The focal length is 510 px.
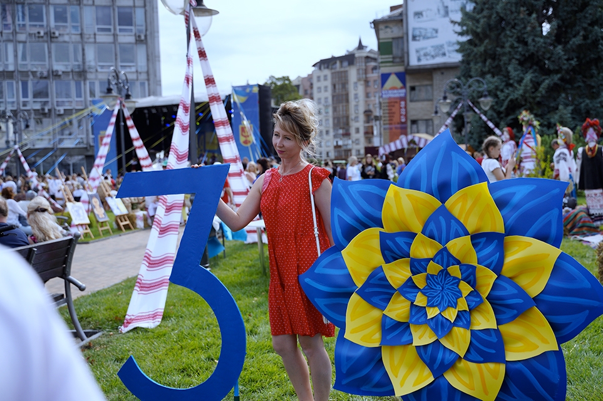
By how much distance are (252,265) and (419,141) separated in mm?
27331

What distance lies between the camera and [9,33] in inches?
1735

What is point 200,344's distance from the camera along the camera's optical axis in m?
4.34

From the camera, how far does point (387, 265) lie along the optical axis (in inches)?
74.6

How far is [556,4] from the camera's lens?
78.1 feet

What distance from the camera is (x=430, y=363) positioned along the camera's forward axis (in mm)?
1774

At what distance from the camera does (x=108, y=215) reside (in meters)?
19.7

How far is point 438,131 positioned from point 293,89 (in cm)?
2886

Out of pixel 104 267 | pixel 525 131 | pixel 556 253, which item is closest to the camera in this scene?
pixel 556 253

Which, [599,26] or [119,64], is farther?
[119,64]

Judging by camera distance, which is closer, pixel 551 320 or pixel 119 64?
pixel 551 320

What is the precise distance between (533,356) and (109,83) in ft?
48.9

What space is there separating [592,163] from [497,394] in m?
9.43

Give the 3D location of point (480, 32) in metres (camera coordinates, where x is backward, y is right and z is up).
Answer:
(-25.73, 9.00, 8.45)

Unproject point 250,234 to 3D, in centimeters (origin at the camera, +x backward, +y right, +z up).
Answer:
(-749, -74, -49)

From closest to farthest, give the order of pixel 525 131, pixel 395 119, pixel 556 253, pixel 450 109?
pixel 556 253
pixel 525 131
pixel 450 109
pixel 395 119

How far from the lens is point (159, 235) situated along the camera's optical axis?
207 inches

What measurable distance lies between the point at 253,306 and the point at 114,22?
151 feet

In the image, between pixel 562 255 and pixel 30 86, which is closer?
pixel 562 255

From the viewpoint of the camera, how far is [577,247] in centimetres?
755

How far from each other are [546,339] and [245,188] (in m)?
4.83

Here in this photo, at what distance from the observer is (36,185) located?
17.3m

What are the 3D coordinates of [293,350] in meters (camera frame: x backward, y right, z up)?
(-2.62, -0.04, -0.77)
